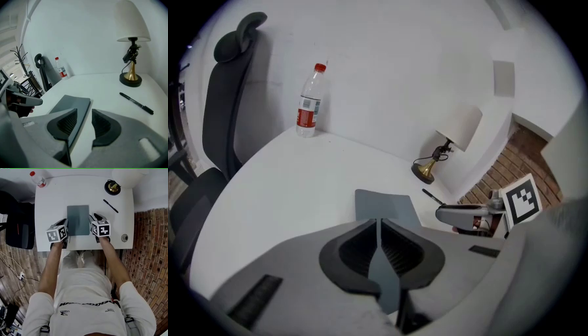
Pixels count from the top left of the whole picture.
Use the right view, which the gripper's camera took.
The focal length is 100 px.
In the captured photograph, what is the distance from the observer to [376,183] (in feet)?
0.91

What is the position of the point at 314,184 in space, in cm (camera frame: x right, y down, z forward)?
(-13.2, 3.4, 18.1)

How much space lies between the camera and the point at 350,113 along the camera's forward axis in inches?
14.05

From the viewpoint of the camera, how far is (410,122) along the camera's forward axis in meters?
0.42

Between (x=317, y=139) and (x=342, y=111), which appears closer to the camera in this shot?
(x=317, y=139)

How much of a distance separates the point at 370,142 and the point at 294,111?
35.6 cm

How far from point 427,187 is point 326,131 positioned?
0.50 metres

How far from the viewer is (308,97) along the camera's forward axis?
0.21 meters

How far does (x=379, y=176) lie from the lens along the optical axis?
1.018 feet

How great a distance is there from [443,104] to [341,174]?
21.19 inches

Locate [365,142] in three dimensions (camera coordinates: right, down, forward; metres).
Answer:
(-0.061, -0.120, 0.444)

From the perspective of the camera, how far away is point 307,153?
0.773ft

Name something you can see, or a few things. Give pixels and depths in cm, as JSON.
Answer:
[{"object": "notebook", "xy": [388, 204], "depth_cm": 21.9}]

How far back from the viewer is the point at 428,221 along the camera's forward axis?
0.801 ft

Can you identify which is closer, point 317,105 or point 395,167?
point 317,105

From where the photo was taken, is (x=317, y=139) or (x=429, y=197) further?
(x=429, y=197)

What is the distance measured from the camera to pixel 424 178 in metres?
0.43

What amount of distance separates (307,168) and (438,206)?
437 mm
